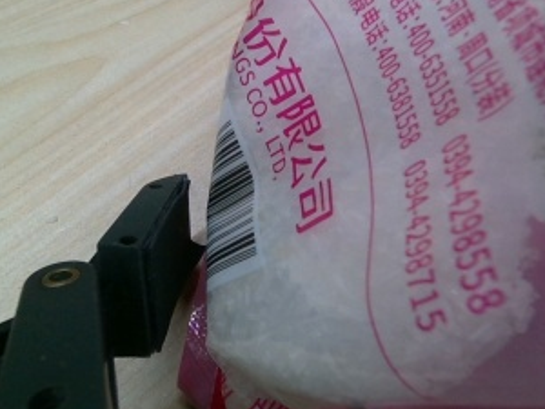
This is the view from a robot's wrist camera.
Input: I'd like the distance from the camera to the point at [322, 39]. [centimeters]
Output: 6.9cm.
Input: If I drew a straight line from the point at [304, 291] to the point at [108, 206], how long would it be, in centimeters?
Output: 7.5cm.
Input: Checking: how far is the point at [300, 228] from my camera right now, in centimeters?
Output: 6.7cm.
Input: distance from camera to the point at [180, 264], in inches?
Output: 3.5in.
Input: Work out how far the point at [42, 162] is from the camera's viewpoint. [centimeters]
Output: 11.9cm.
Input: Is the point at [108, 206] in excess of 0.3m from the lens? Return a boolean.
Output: False
